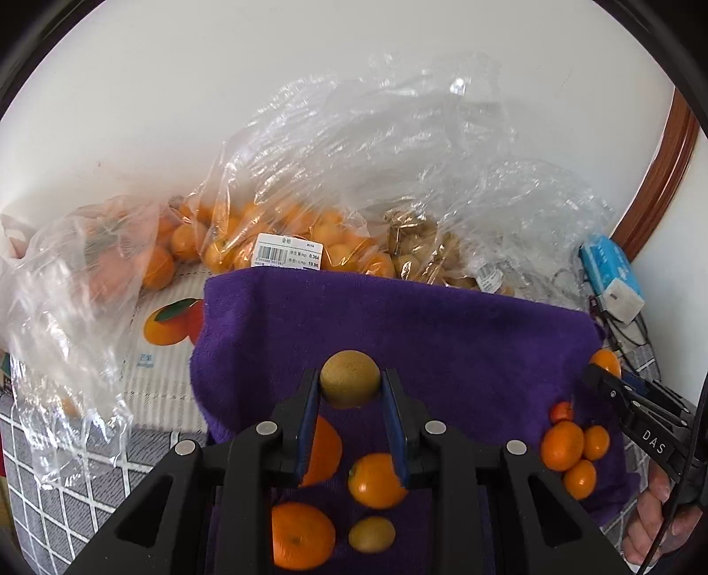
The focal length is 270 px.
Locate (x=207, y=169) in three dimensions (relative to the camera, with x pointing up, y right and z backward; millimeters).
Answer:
(141, -145, -226)

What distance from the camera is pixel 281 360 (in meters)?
0.174

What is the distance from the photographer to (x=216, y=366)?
0.441ft

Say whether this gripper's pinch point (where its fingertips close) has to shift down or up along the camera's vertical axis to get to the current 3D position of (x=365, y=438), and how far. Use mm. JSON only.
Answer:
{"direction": "down", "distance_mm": 47}

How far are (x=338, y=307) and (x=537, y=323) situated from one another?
0.179 meters

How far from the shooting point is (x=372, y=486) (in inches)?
4.60

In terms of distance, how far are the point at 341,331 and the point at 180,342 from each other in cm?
12.6

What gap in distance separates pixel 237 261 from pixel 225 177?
7.3cm

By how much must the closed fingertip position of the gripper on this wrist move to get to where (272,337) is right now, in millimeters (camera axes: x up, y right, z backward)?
(15, -51, -46)

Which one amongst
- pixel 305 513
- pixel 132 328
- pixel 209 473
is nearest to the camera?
pixel 209 473

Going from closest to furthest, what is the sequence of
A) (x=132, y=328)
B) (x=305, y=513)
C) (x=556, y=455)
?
(x=305, y=513) → (x=556, y=455) → (x=132, y=328)

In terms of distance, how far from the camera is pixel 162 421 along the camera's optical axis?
0.458ft

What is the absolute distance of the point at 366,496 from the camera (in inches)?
4.57

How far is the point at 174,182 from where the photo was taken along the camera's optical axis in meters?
0.227

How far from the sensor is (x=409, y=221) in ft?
0.771

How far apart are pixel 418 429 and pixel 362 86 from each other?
0.192 metres

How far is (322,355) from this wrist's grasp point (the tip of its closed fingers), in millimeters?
56

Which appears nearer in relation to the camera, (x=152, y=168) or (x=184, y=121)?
(x=184, y=121)

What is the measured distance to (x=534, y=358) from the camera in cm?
20.4

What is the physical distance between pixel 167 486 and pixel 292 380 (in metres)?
0.122

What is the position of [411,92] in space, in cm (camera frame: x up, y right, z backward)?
(13.4, 3.8, -12.7)

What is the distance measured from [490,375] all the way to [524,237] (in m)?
0.170

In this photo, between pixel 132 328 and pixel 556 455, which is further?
pixel 132 328

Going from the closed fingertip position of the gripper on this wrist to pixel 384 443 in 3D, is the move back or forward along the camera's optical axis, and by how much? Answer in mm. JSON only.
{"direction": "forward", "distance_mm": 24}

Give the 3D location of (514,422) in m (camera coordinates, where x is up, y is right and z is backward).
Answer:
(-0.088, 0.126, -0.167)

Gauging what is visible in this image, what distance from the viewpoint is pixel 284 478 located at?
0.210ft

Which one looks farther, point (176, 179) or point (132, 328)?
point (176, 179)
